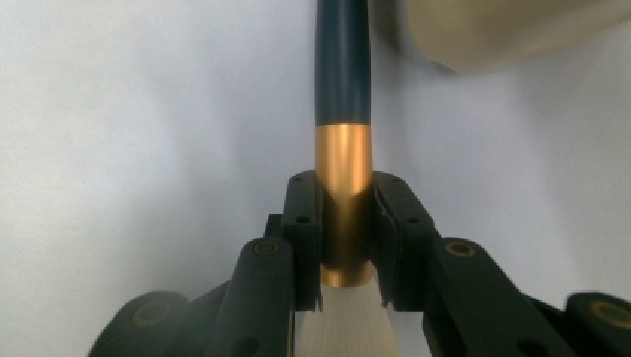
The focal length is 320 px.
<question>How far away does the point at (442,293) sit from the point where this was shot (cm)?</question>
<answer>6.0 cm or so.</answer>
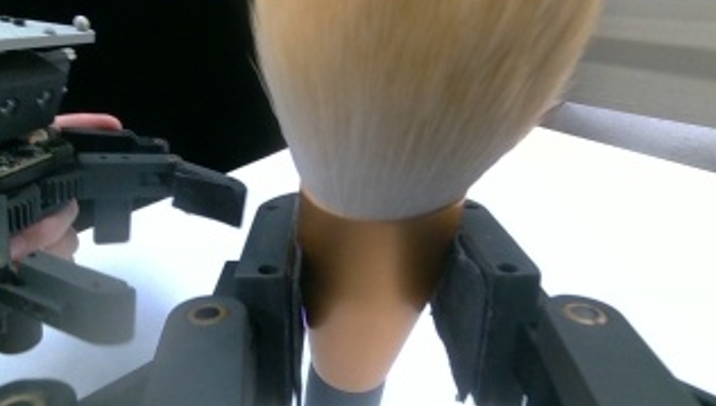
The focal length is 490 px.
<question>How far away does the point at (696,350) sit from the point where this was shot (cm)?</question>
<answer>26.7 cm or so.</answer>
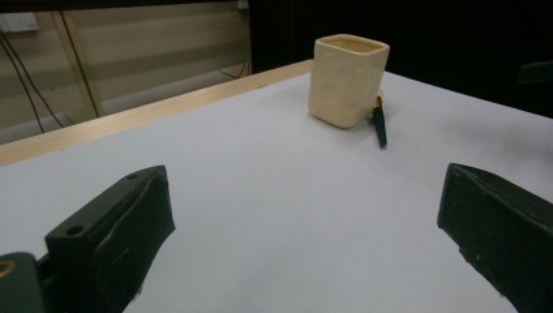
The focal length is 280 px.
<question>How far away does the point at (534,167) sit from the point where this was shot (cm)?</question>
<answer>35.5 cm or so.</answer>
